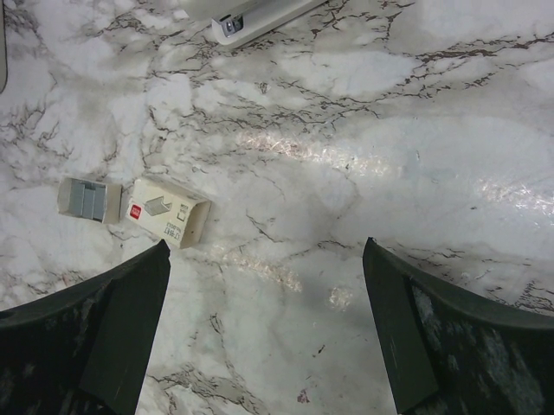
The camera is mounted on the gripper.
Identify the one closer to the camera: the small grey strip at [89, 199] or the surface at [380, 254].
surface at [380, 254]
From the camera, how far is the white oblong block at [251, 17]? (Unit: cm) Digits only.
20.0
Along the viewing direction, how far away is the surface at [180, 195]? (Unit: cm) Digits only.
21.3
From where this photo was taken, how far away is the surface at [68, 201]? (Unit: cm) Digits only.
26.4
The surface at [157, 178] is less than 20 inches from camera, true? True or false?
True
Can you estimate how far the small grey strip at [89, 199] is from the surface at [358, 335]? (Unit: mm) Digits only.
213
